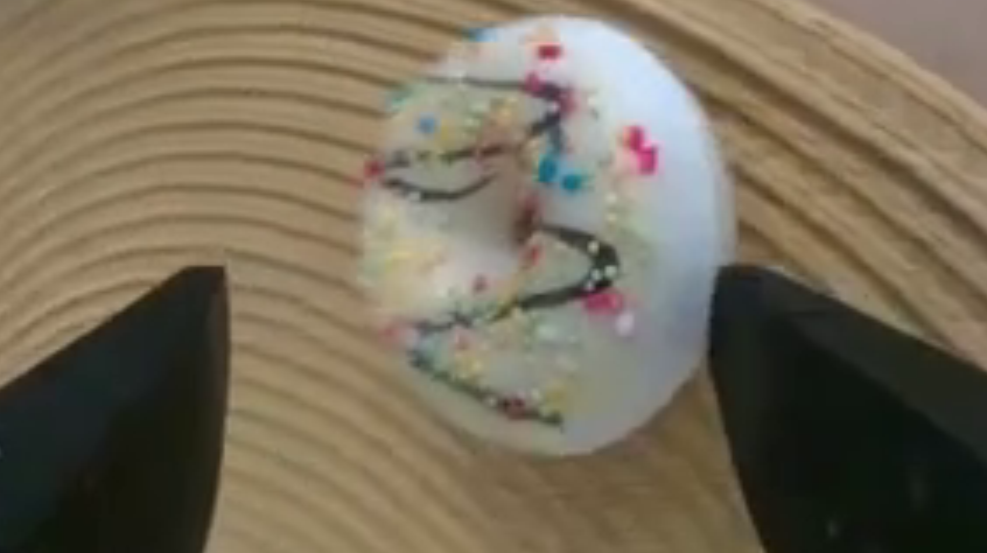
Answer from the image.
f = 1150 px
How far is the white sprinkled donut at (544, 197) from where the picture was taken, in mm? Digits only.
119
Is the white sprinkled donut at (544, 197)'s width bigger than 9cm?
no
